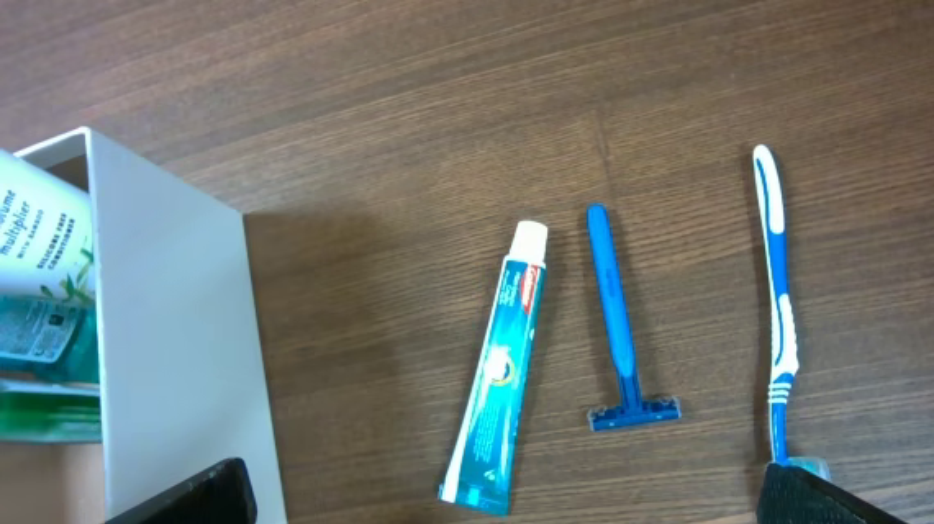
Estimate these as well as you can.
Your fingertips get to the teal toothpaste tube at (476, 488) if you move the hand 2 centimeters to the left, 12 centimeters down and 12 centimeters forward.
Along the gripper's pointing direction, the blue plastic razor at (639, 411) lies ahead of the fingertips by 13 centimeters.
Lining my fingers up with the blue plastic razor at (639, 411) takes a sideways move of 6 centimeters to the right.
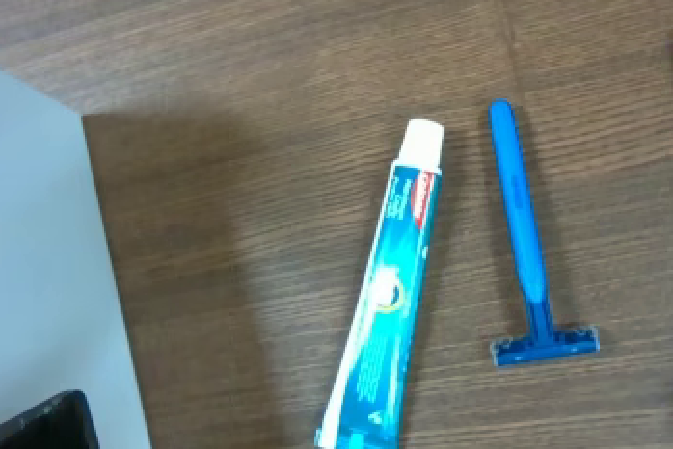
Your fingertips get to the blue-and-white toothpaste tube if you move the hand 2 centimeters to the left, 12 centimeters down and 12 centimeters forward.
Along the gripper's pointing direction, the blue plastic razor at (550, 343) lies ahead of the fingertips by 13 centimeters.
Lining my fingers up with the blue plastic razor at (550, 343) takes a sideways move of 6 centimeters to the right.
